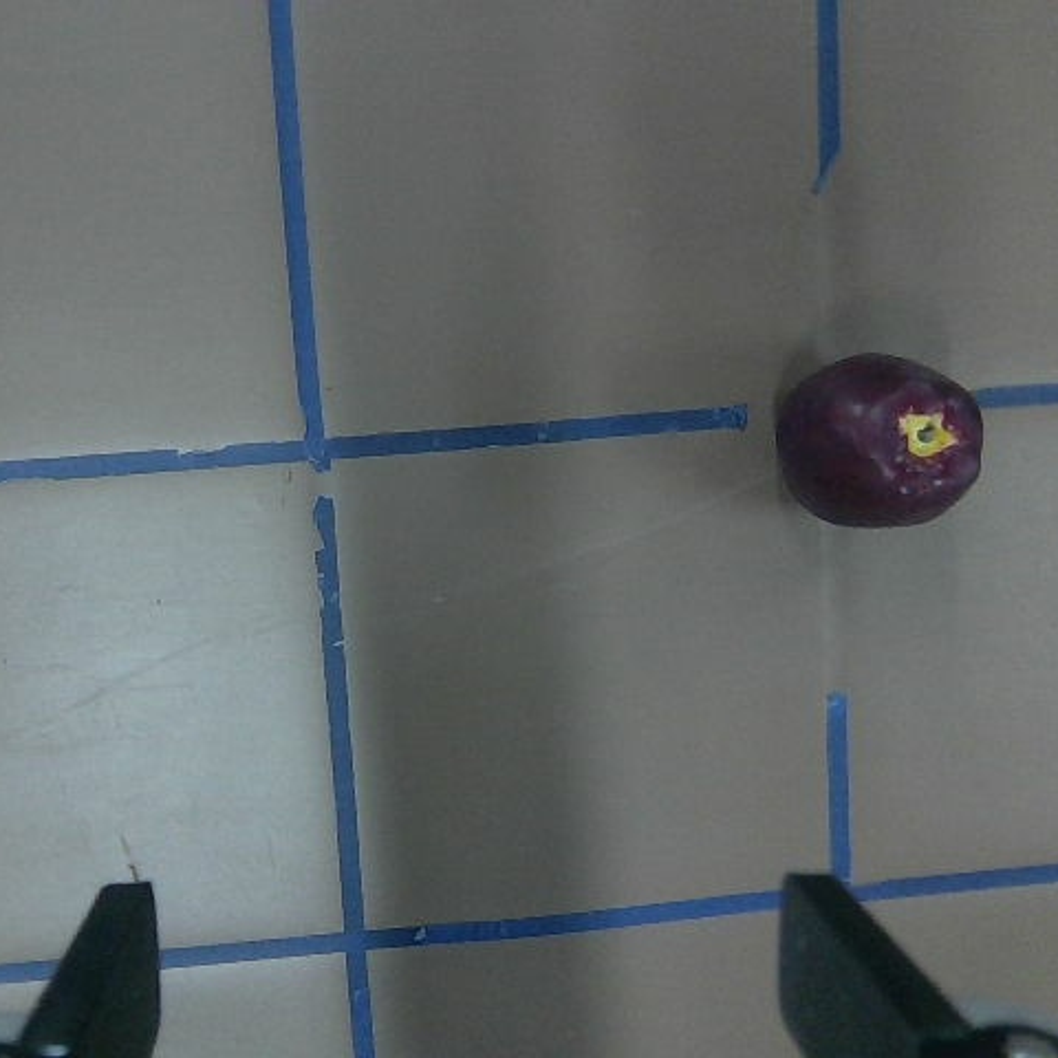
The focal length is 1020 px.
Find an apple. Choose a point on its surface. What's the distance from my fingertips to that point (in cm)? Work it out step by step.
Where the fingertips would meet: pixel (462, 899), depth ~ 16.0 cm
Apple: pixel (880, 439), depth ~ 40.1 cm
Forward = object depth - fingertip depth = 40.1 - 16.0 = 24.1 cm
Right of the fingertips ~ 18.3 cm
Down from the fingertips ~ -9.4 cm
Straight-line distance = sqrt(forward**2 + right**2 + down**2) = sqrt(24.1**2 + 18.3**2 + (-9.4)**2) = 31.7 cm
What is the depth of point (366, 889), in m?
0.492
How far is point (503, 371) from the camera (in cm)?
46.5
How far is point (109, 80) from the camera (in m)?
0.444
